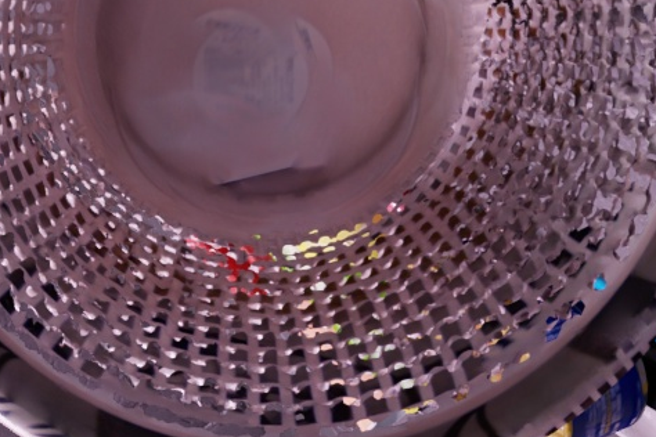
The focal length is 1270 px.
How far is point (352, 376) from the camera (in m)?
0.954
